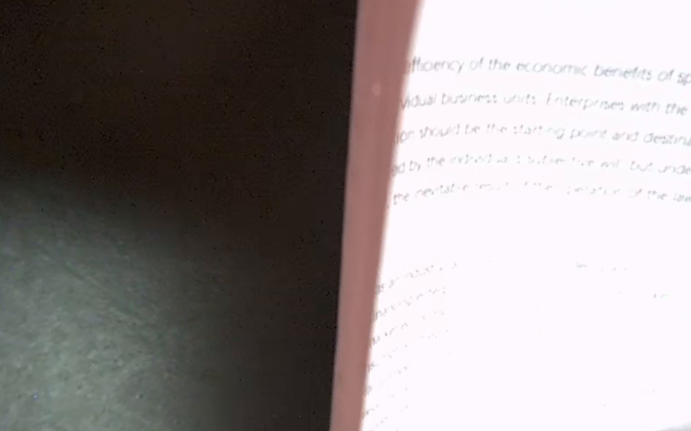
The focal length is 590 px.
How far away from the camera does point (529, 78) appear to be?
0.13 m

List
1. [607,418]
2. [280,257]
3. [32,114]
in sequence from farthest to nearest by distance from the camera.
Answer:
[607,418] → [280,257] → [32,114]

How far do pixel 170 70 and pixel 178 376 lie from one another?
5.9cm

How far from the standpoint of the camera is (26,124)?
0.10m

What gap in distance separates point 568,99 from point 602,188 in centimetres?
2.5

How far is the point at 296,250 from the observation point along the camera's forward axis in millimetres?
128

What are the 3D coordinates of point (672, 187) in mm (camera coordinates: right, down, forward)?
(80, -5, 150)

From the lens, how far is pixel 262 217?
0.400 ft

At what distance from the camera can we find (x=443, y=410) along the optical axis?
0.16 meters

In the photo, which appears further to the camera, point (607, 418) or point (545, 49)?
point (607, 418)

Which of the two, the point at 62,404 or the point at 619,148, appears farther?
the point at 619,148

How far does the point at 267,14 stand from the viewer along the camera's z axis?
110 mm

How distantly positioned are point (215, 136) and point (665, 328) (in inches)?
5.46

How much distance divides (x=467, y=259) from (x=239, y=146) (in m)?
0.06

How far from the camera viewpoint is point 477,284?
0.489 ft

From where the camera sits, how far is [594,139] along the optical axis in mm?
142

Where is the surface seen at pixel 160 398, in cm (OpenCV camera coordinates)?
(-4.0, 3.7, 12.4)

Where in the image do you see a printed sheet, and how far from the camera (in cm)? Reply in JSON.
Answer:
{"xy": [568, 265], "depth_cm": 15.6}
